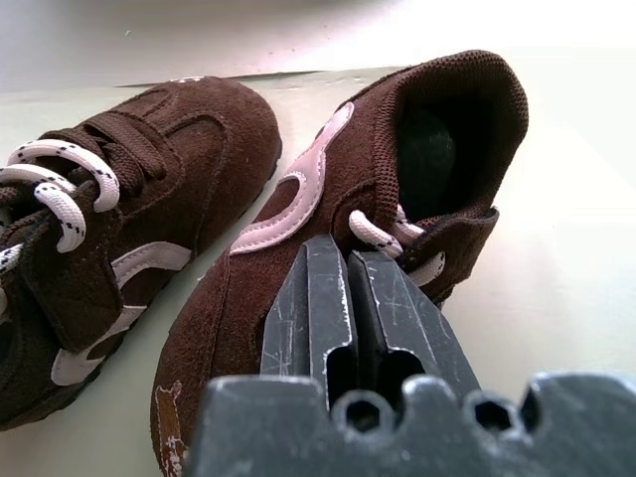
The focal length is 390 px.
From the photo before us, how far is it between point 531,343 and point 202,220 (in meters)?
0.143

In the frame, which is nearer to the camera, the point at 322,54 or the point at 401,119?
the point at 401,119

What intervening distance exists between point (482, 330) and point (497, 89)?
0.094m

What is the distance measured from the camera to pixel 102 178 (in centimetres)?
11.8

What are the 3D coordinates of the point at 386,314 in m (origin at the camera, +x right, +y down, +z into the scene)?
(0.013, 0.013, 0.067)

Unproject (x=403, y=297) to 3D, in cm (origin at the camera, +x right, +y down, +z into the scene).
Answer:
(1.7, 1.1, 7.2)

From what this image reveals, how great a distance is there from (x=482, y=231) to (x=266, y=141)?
0.118 m

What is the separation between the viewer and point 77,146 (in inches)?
4.68

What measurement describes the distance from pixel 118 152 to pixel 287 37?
15.2cm

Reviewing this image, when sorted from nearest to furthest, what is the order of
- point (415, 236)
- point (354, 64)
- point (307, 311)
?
point (307, 311) → point (415, 236) → point (354, 64)

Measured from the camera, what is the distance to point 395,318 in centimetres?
6.7

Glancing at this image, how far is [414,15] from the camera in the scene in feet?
0.794

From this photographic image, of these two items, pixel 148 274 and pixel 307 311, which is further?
pixel 148 274

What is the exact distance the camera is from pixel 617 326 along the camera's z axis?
0.156 metres

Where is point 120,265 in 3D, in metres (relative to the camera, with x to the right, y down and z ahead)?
(-0.068, 0.010, 0.138)

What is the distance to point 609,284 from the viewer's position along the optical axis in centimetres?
16.3

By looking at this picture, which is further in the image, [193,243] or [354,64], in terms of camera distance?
[354,64]

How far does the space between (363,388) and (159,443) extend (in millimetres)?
73

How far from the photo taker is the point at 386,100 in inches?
4.18

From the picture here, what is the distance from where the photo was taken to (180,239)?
0.529 ft

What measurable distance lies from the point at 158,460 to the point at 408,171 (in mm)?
111

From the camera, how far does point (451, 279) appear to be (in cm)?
11.0

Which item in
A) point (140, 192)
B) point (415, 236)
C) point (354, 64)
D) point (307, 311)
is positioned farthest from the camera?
point (354, 64)
